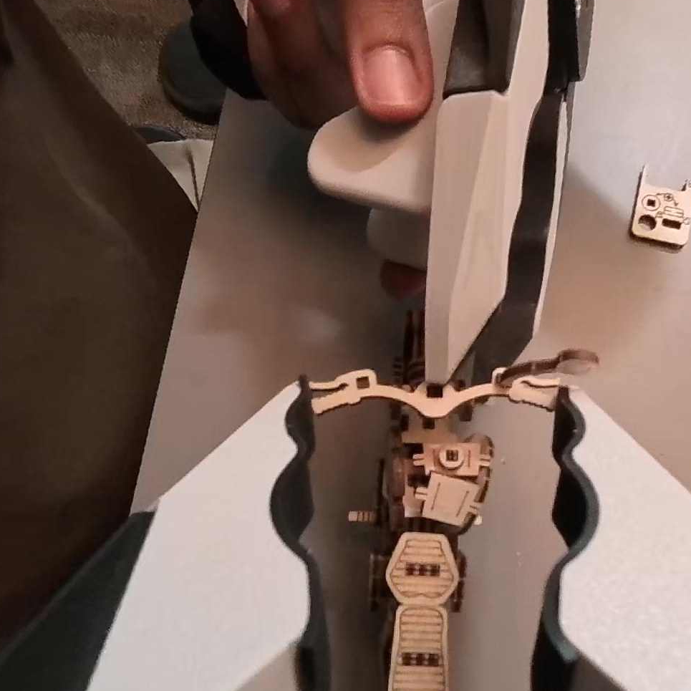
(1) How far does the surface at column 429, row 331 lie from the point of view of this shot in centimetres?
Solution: 13.8
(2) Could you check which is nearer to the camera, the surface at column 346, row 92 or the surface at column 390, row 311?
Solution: surface at column 346, row 92
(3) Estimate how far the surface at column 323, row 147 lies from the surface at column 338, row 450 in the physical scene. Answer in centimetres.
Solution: 9.8
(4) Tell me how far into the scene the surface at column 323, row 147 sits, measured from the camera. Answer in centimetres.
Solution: 16.4
